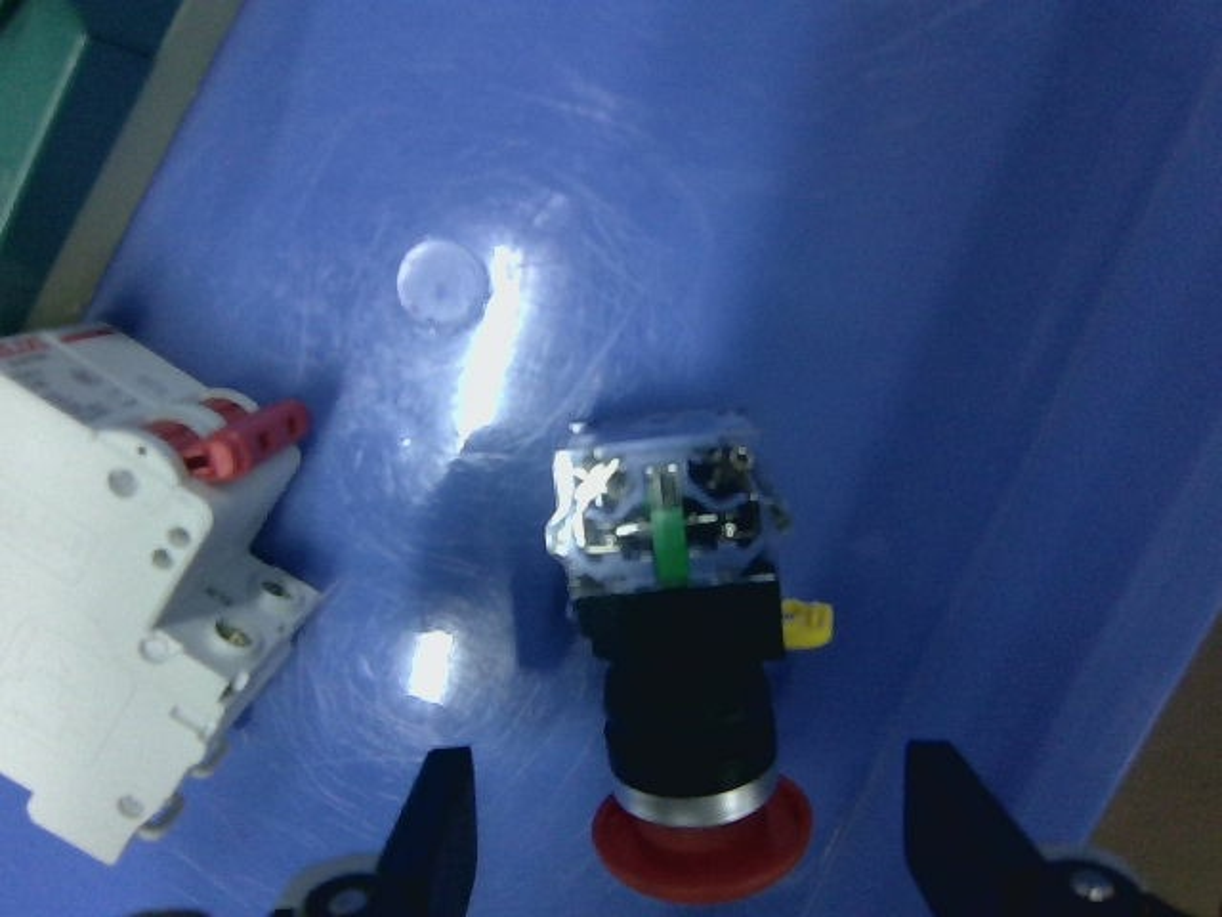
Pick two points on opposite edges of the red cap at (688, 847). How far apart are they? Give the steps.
Actual size ≈ 3.4 cm
Endpoints: (601, 857), (809, 834)
Apparent size = sqrt((809 - 601)^2 + (857 - 834)^2) = 209 px
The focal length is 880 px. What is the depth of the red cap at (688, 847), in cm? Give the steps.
Distance = focal length * actual size / apparent size = 880 * 3.4 / 209 = 14.3 cm
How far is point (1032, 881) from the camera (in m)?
0.107
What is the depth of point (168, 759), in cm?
14.0
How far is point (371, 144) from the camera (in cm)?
14.7
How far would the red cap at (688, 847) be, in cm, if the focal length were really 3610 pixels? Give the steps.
Distance = focal length * actual size / apparent size = 3610 * 3.4 / 209 = 58.7 cm
